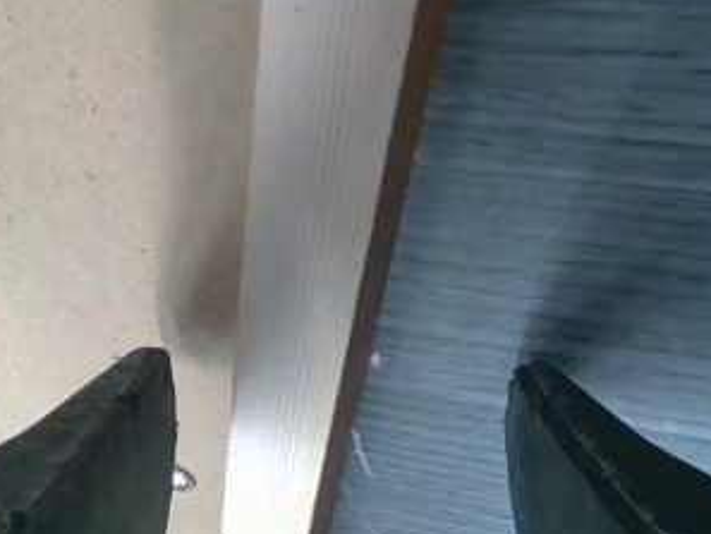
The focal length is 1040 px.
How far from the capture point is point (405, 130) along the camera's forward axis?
0.113 m

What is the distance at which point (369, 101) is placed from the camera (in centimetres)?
10.2

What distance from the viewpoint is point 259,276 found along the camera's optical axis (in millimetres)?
126

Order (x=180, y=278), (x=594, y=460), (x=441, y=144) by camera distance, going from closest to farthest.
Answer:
(x=594, y=460) < (x=441, y=144) < (x=180, y=278)

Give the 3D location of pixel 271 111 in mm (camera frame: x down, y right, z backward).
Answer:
(-16, -9, -107)

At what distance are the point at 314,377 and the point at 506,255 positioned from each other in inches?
1.17

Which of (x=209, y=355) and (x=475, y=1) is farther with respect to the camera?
(x=209, y=355)

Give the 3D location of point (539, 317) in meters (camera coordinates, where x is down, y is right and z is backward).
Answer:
(0.007, 0.025, -0.141)

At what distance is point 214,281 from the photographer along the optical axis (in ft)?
0.489

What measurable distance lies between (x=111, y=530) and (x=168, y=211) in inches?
1.87

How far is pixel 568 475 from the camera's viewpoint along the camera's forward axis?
10.4 cm

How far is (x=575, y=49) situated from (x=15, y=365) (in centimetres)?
11.5

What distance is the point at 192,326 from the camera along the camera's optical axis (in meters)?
0.158

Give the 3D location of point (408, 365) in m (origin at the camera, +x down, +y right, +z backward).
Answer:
(0.015, 0.008, -0.157)

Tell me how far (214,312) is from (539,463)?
0.056 metres

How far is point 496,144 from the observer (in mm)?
124

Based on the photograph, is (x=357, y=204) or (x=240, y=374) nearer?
(x=357, y=204)

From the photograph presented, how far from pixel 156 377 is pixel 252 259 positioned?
0.92 inches

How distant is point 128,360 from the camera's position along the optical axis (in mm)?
140

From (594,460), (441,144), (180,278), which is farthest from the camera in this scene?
(180,278)

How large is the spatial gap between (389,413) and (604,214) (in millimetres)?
56

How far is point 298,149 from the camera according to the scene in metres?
0.109

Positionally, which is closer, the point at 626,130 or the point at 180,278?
the point at 626,130
